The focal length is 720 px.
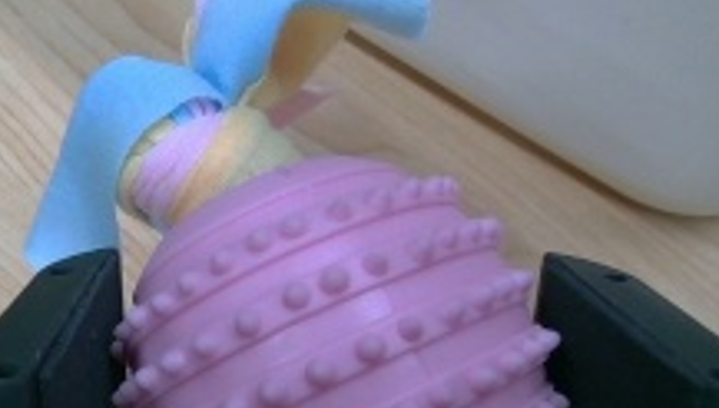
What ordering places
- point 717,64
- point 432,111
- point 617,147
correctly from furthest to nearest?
point 432,111, point 617,147, point 717,64

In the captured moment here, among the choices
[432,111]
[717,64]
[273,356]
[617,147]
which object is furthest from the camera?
[432,111]

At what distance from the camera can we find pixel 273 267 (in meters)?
0.077

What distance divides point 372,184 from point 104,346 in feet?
0.127

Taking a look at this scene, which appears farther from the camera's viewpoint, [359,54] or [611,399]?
[359,54]

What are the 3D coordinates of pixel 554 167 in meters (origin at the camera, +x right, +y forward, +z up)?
(0.057, 0.224, 0.010)

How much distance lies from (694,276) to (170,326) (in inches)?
6.69

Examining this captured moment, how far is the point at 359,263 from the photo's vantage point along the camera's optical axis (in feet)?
0.252

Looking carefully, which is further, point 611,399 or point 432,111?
point 432,111

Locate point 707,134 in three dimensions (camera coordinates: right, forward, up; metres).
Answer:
(0.081, 0.182, 0.016)

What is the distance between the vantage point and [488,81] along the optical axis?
0.214 metres

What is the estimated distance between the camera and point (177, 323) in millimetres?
80

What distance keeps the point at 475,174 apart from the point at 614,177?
1.48 inches

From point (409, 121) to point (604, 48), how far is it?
64 millimetres

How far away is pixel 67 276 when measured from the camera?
87 millimetres

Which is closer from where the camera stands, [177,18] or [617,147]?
[617,147]

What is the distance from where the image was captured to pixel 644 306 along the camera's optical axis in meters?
0.088

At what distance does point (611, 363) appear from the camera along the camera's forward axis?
0.279ft

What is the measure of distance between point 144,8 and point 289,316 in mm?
204

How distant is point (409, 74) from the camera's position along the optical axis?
0.786 feet

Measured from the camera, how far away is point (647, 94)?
18.5 centimetres

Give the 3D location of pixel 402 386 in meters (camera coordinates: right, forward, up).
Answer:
(0.004, 0.073, -0.019)
